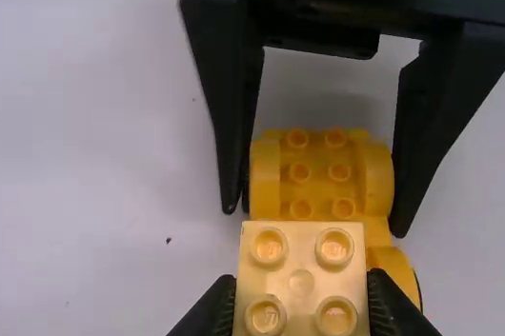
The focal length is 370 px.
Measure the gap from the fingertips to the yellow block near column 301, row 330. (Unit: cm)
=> 1.3
